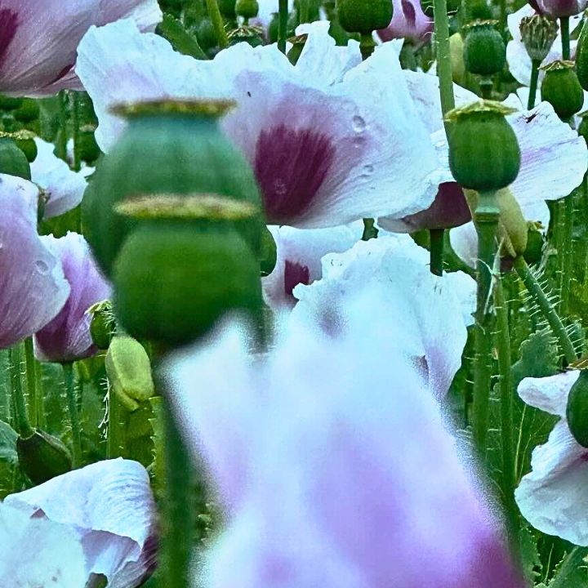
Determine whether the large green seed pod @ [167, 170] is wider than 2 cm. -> Yes
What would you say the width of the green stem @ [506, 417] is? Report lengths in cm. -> 0.4 cm
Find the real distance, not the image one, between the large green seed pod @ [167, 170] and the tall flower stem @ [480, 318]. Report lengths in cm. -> Around 34.7 cm, point to point.
